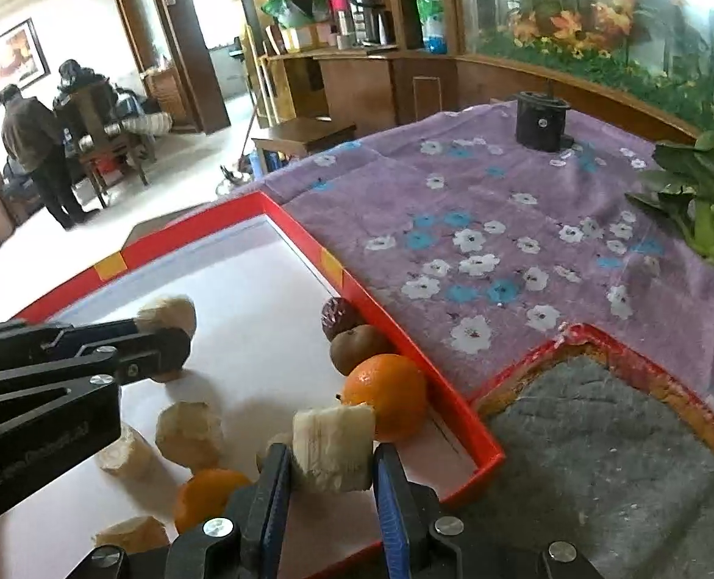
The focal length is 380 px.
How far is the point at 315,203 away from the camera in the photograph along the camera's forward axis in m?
0.315

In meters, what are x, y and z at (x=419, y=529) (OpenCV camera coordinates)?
(0.014, 0.050, 0.067)

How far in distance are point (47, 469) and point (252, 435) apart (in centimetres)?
10.3

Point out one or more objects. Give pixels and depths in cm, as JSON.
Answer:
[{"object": "orange", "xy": [386, 394], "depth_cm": 13.0}, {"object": "grey mat", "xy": [627, 477], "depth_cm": 11.9}, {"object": "ridged pale chunk", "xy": [332, 455], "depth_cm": 10.4}]

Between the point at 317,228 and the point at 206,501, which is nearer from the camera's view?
the point at 206,501

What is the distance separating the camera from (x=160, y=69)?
3138 mm

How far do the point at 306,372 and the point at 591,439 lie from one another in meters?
0.139

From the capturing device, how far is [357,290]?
0.186 metres

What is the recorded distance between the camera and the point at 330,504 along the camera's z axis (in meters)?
0.126

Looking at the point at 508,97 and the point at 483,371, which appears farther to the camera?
the point at 508,97

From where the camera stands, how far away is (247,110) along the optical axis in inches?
141.04

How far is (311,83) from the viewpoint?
1938 mm

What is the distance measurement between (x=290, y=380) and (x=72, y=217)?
3125 millimetres

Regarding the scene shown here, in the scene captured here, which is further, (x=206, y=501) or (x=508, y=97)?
(x=508, y=97)

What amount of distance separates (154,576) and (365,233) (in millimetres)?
248

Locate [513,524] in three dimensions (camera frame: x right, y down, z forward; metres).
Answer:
(0.063, 0.087, 0.115)

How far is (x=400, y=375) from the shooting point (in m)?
0.133

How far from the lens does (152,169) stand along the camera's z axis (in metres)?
2.863
